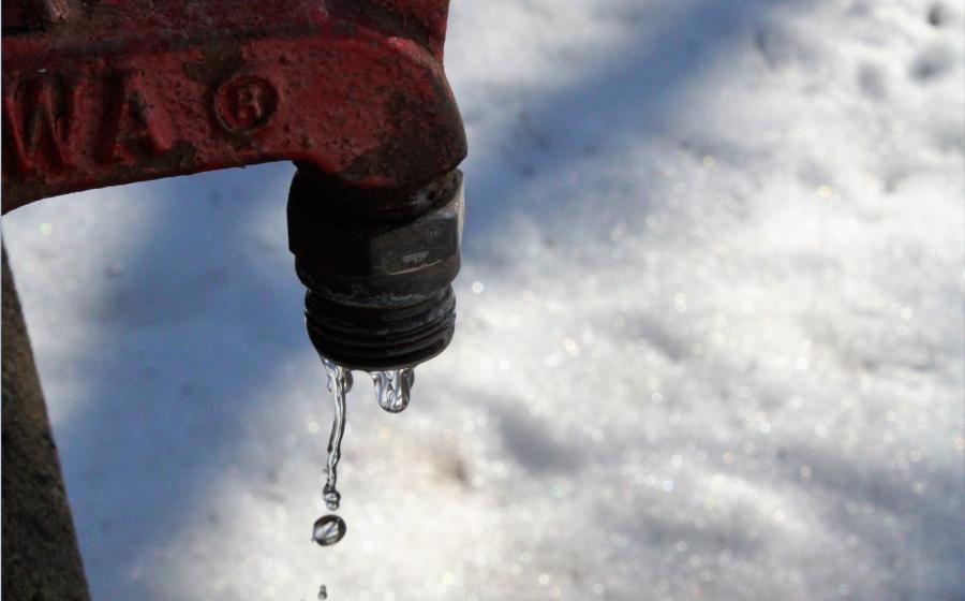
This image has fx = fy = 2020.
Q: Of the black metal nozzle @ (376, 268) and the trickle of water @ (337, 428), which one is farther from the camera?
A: The trickle of water is deeper.
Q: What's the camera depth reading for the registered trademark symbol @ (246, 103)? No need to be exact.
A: It's about 35 centimeters away.
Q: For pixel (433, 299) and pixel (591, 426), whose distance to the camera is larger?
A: Pixel (591, 426) is deeper.
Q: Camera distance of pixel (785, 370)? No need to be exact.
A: The depth is 63 centimeters.
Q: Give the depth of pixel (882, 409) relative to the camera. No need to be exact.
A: 61 centimeters.
